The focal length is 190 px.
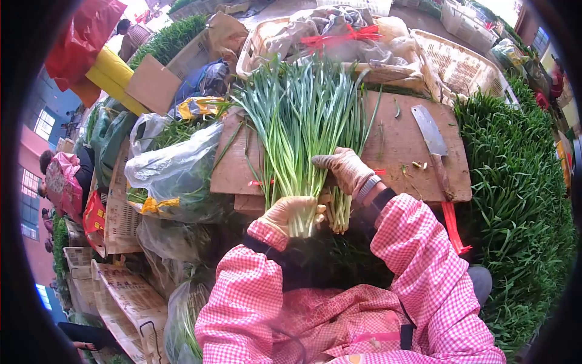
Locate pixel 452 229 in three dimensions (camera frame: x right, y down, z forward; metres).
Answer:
(0.402, 0.128, 0.370)

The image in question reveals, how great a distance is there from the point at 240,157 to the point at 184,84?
539 mm

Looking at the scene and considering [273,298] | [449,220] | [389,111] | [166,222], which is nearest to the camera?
[273,298]

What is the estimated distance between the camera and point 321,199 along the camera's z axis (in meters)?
0.352

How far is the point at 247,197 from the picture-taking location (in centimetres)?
46.6

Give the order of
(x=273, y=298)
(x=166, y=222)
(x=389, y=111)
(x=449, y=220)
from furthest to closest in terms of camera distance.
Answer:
1. (x=166, y=222)
2. (x=389, y=111)
3. (x=449, y=220)
4. (x=273, y=298)

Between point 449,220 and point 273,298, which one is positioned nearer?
point 273,298

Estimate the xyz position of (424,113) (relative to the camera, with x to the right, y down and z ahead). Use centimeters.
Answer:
(37.1, -20.8, 45.1)

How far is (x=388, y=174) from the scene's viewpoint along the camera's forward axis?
418 millimetres

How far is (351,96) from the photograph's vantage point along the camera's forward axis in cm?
46.5

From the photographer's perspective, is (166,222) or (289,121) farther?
(166,222)

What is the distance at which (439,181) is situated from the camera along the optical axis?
38.6 centimetres

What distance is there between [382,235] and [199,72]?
89.7 cm

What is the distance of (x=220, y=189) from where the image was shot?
18.52 inches

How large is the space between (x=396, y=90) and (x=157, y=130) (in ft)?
2.873

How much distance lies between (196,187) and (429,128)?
0.699m

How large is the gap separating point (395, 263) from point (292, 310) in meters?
0.233

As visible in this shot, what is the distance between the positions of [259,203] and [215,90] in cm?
51.9

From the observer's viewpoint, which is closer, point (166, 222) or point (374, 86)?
point (374, 86)

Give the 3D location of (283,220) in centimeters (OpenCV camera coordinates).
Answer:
(-3.5, 6.7, 32.0)

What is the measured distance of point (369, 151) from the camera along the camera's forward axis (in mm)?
442

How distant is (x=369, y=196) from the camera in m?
0.286

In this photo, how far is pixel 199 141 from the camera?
44.0 cm
